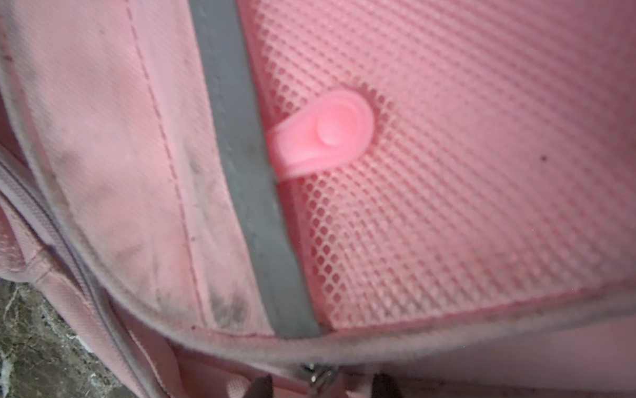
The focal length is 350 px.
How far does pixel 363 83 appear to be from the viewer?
6.4cm

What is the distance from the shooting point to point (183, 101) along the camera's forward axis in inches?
2.86

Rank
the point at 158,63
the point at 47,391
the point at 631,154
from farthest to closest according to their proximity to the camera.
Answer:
the point at 47,391 > the point at 158,63 > the point at 631,154

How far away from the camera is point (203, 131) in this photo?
2.77 inches

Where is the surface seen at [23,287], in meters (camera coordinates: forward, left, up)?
(0.202, 0.168, -0.047)

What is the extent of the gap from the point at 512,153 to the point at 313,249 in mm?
37

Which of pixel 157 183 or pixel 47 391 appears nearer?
pixel 157 183

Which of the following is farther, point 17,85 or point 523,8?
point 17,85

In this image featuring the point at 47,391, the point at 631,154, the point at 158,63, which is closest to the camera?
the point at 631,154

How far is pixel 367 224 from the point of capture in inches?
2.48

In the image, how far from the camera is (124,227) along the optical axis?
0.081 meters

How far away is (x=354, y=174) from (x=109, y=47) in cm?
6.3

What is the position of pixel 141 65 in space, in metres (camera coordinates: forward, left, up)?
(0.078, 0.039, 0.028)

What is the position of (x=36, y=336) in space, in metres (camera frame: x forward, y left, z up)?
(0.200, 0.158, -0.072)

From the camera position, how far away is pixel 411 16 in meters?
0.061

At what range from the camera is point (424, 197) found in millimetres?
60

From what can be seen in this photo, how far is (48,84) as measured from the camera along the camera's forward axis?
0.276 feet

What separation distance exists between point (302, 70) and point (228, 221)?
0.030 m

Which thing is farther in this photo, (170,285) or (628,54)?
(170,285)

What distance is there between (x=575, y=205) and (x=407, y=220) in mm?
25

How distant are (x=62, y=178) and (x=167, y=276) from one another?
0.119ft

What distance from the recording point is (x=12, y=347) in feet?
0.666
